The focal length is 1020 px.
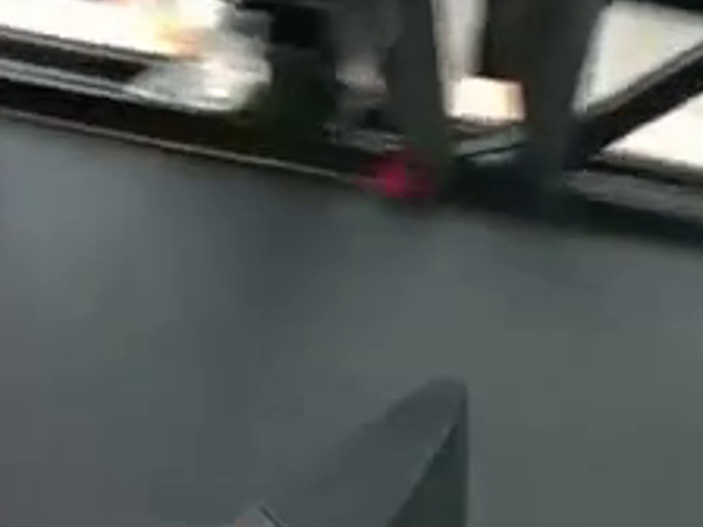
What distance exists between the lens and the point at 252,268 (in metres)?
0.50

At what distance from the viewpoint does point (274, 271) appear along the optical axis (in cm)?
49.7

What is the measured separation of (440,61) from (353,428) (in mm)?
211

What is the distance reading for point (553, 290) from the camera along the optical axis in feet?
1.67

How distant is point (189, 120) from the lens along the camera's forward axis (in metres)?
0.59

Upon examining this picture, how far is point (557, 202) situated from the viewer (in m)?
0.58

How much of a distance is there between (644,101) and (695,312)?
0.389 feet

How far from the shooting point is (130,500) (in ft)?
1.21

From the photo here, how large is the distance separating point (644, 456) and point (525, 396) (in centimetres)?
5.7

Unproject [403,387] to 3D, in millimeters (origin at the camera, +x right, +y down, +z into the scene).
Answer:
(24, 52, 434)

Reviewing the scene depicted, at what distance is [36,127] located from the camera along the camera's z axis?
0.59m

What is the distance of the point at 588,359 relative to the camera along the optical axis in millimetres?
460

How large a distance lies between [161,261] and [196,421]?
112mm

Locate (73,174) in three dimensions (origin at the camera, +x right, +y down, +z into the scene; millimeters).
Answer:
(-138, -46, 555)

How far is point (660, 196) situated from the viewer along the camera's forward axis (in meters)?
0.58

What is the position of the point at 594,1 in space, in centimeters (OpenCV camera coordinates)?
(5.8, -6.3, 23.6)

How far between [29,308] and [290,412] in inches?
4.82

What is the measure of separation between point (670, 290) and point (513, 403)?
0.460ft
